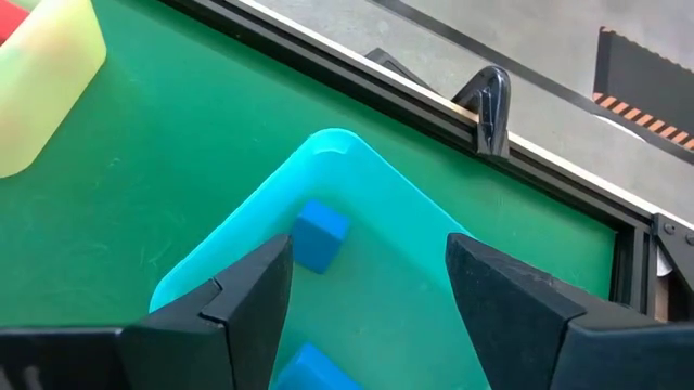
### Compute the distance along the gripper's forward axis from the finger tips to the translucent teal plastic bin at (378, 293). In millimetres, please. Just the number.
92

